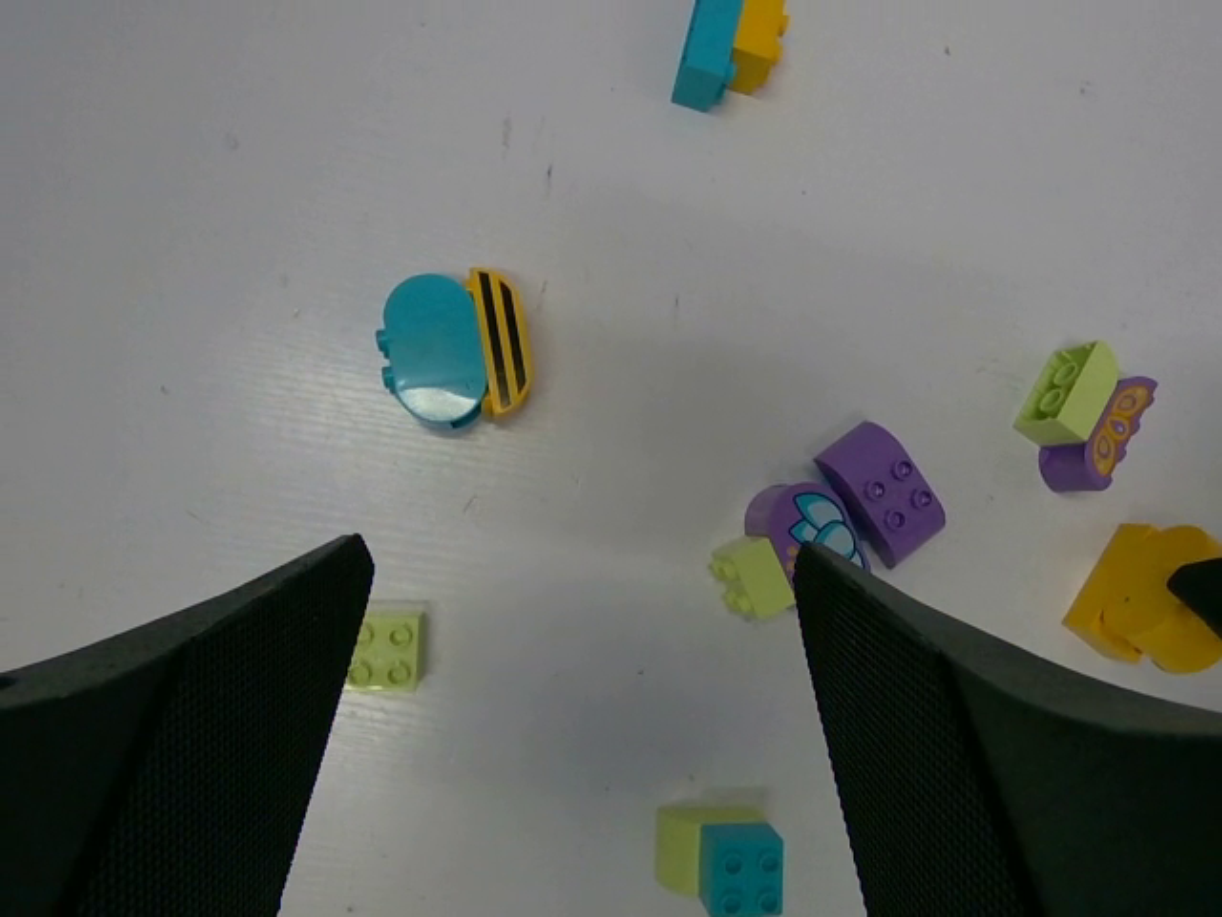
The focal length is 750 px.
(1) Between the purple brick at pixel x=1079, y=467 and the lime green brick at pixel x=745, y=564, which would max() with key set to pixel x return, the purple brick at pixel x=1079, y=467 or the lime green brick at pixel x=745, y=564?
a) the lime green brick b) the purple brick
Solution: b)
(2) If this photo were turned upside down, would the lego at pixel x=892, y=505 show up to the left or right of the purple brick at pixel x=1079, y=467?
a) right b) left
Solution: a)
